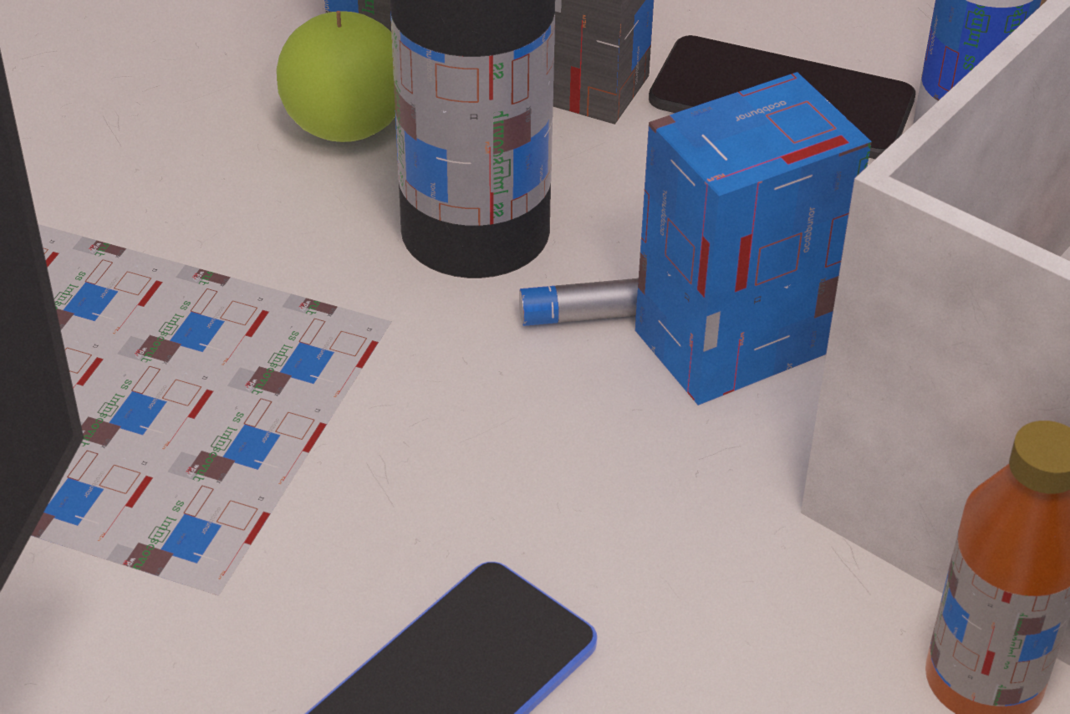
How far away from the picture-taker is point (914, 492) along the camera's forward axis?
3.104 feet

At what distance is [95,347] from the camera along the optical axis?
3.579 ft

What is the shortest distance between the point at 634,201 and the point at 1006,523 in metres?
0.408

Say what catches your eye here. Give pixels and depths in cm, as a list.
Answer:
- battery (578, 302): 109.6 cm
- bottle (1007, 583): 85.1 cm

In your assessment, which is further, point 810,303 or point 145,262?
point 145,262

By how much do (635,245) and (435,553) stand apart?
259 mm

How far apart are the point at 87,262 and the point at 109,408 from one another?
12.0 centimetres

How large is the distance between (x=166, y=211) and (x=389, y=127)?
15.2 cm

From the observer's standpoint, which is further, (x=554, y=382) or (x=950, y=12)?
(x=950, y=12)

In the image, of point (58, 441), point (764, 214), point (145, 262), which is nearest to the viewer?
point (58, 441)

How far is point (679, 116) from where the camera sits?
3.297ft

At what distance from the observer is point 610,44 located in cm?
119.9

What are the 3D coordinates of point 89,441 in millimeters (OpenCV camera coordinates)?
(-235, 44, 1041)

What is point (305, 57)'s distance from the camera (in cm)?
117.6

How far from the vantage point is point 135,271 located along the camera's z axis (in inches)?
44.73

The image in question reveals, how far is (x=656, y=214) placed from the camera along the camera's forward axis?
1.030 meters

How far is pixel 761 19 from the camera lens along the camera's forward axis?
1323 millimetres

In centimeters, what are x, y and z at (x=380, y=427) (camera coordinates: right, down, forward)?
(-8.2, 3.8, 105.1)
